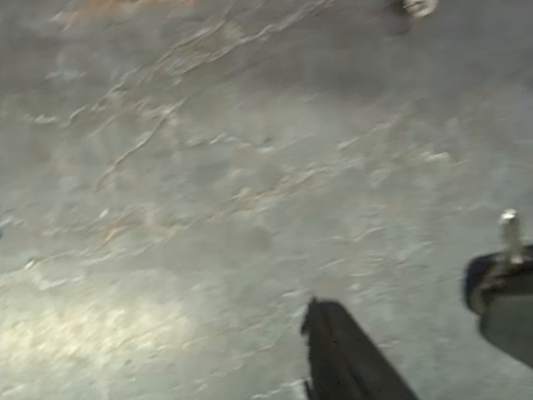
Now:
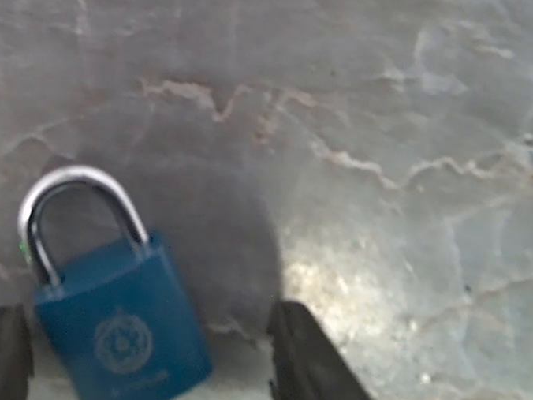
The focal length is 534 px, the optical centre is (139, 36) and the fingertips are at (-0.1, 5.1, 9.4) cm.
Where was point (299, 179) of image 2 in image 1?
[22, 135]
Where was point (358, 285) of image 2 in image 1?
[61, 177]
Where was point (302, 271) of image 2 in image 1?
[33, 179]
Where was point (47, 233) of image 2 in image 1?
out of view
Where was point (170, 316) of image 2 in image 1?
out of view
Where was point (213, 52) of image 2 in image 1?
out of view
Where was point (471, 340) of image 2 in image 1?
[119, 186]
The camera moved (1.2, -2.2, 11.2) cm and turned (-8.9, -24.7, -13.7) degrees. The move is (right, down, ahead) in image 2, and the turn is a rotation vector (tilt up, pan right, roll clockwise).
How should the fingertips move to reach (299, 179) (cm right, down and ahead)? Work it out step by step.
Match in image 1: (22, 135)
Lens distortion: small
Without the rotation = (22, 135) rotated by (8.9, 24.7, 13.7) degrees = (244, 48)
Shift in y = 48 - 179 = -131 px
Pixels from centre = 48 - 36 = 12 px
Depth = (focal length · move down - pixels from centre · move ahead) / shift = (534 · (-2.2) - 12 · 11.2) / (-131) = (-1174.8 - 134.4) / (-131) = -1309.2 / (-131) = 10.0 cm
Right of the camera ≈ 3.0 cm
Down from the camera ≈ 2.5 cm
From the fingertips = (right, down, depth) - fingertips = (3.0, 2.5, 10.0) - (-0.1, 5.1, 9.4) = (3.1, -2.6, 0.6) cm
Between the fingers? no
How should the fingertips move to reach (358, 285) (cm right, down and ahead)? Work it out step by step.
Match in image 1: (61, 177)
Lens distortion: small
Without the rotation = (61, 177) rotated by (8.9, 24.7, 13.7) degrees = (271, 98)
Shift in y = 98 - 285 = -187 px
Pixels from centre = 98 - 36 = 62 px
Depth = (focal length · move down - pixels from centre · move ahead) / shift = (534 · (-2.2) - 62 · 11.2) / (-187) = (-1174.8 - 694.4) / (-187) = -1869.2 / (-187) = 10.0 cm
Right of the camera ≈ 4.1 cm
Down from the camera ≈ 4.3 cm
From the fingertips = (right, down, depth) - fingertips = (4.1, 4.3, 10.0) - (-0.1, 5.1, 9.4) = (4.2, -0.8, 0.6) cm
Between the fingers? maybe
